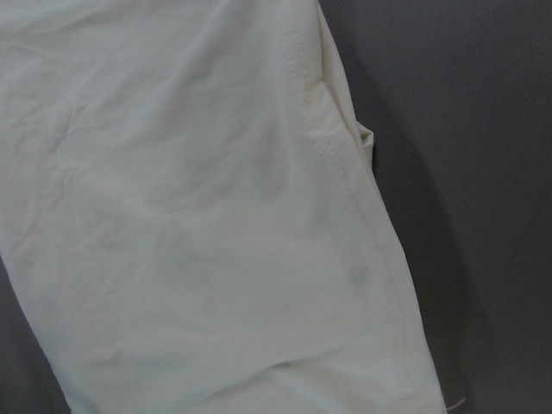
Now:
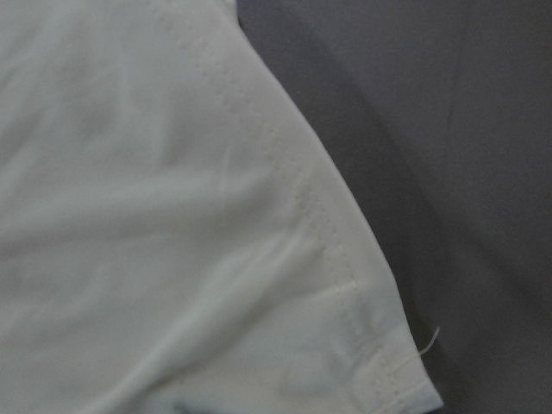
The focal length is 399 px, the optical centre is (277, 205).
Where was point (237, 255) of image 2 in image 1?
[337, 305]
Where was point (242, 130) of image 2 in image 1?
[357, 232]
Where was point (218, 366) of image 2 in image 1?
[311, 364]
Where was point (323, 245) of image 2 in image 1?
[392, 317]
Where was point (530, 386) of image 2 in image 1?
out of view
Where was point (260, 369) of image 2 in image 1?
[335, 374]
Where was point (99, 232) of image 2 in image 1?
[260, 267]
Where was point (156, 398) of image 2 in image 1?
[273, 368]
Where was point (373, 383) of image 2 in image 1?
out of view
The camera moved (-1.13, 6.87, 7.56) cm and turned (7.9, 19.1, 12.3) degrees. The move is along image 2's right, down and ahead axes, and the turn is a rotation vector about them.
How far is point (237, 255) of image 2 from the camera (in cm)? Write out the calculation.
In image 1: (337, 305)
Lens distortion: small
Without the rotation = (337, 305) rotated by (-7.9, -19.1, -12.3) degrees = (230, 364)
Disparity in y = 364 - 255 = 109 px
Pixels from centre = 364 - 205 = 159 px
Depth = (focal length * move down - pixels from centre * move ahead) / disparity = (399 * 6.87 - 159 * 7.56) / 109 = (2741.13 - 1202.04) / 109 = 1539.09 / 109 = 14.1 cm
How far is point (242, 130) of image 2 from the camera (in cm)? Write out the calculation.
In image 1: (357, 232)
Lens distortion: small
Without the rotation = (357, 232) rotated by (-7.9, -19.1, -12.3) degrees = (234, 284)
Disparity in y = 284 - 130 = 154 px
Pixels from centre = 284 - 205 = 79 px
Depth = (focal length * move down - pixels from centre * move ahead) / disparity = (399 * 6.87 - 79 * 7.56) / 154 = (2741.13 - 597.24) / 154 = 2143.89 / 154 = 13.9 cm
